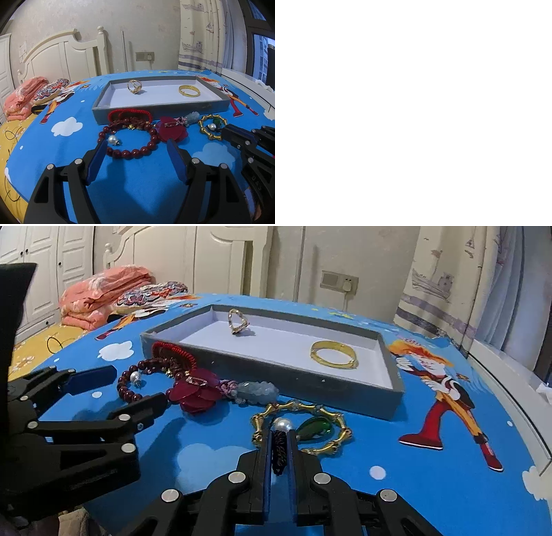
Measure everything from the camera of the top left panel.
true distance the grey tray at (161,112) to the pale jade charm at (193,117)	5.6cm
camera depth of the dark red flower clip at (170,131)	13.5cm
camera-to-pale jade charm at (193,117) distance	15.9cm
less depth (the grey tray at (161,112) vs the pearl earring at (112,140))	the pearl earring
measured depth of the surface at (122,53)	88.2cm
depth to the surface at (145,142)	14.6cm
